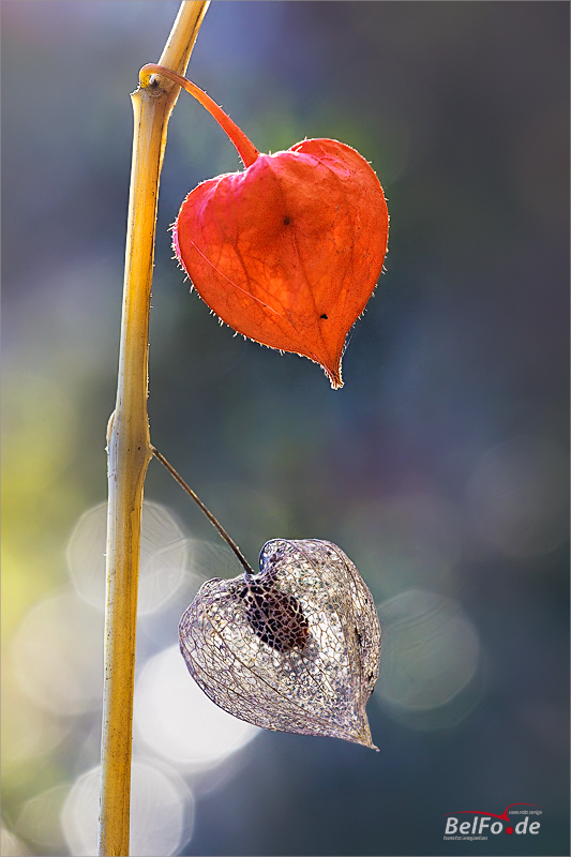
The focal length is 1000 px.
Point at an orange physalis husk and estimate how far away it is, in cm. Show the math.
Pixel: (287, 242)
Endpoints: (162, 69), (339, 384)
Span in the image = √((339 − 162)² + (384 − 69)²) = 361 px
True span ≈ 6.7 cm
Distance from the camera = focal length × true span / span in the image = 1000 × 6.7 / 361 = 18.6 cm
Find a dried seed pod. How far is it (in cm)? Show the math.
Pixel: (288, 642)
Endpoints: (203, 586), (370, 695)
Span in the image = √((370 − 203)² + (695 − 586)²) = 199 px
True span ≈ 4.1 cm
Distance from the camera = focal length × true span / span in the image = 1000 × 4.1 / 199 = 20.6 cm
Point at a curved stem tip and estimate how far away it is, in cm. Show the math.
Pixel: (210, 106)
Endpoints: (149, 63), (258, 154)
Span in the image = √((258 − 149)² + (154 − 63)²) = 142 px
True span ≈ 2.7 cm
Distance from the camera = focal length × true span / span in the image = 1000 × 2.7 / 142 = 19.0 cm
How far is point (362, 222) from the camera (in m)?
0.18
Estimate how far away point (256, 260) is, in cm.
18.3
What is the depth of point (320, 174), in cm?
18.4
